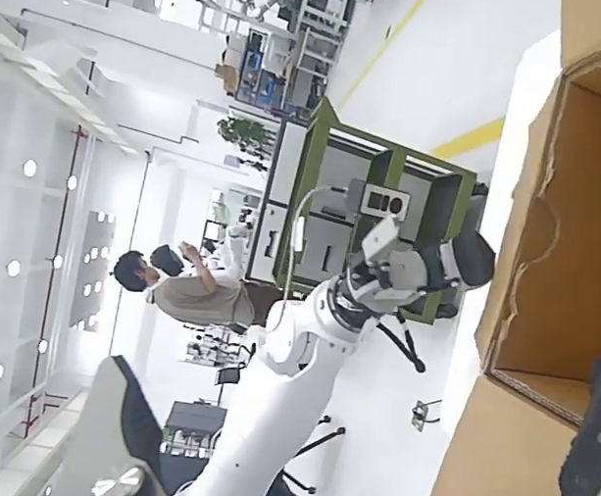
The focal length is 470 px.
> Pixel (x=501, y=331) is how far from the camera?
0.34 m.
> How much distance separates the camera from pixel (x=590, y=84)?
0.32 m.
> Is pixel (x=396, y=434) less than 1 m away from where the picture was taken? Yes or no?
No.
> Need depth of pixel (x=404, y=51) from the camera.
3.77 m.
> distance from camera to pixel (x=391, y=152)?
1.80 m.
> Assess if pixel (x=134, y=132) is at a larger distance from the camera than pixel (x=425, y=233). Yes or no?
Yes.
